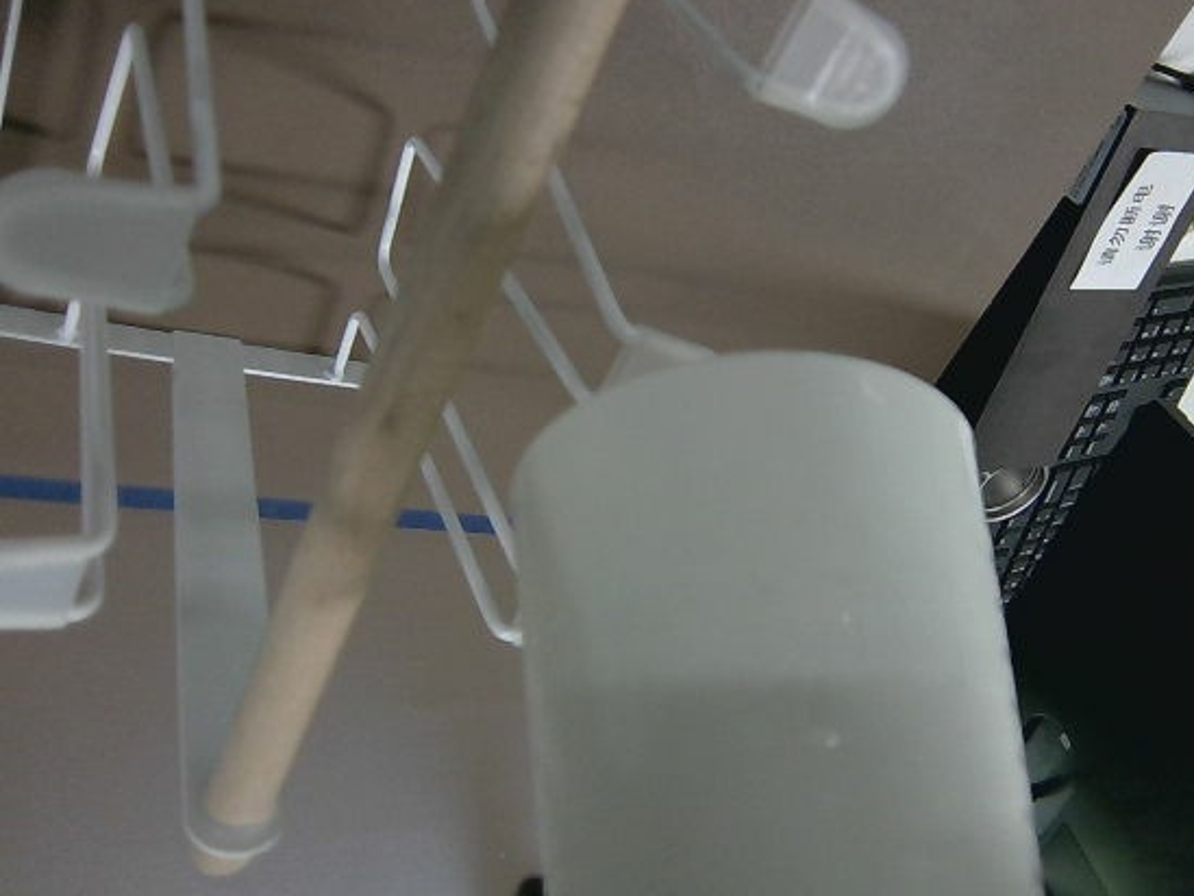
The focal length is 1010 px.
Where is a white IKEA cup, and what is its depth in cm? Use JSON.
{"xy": [770, 690], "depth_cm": 10.4}
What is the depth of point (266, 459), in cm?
36.0
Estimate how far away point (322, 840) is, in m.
0.516
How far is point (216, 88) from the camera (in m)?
0.277
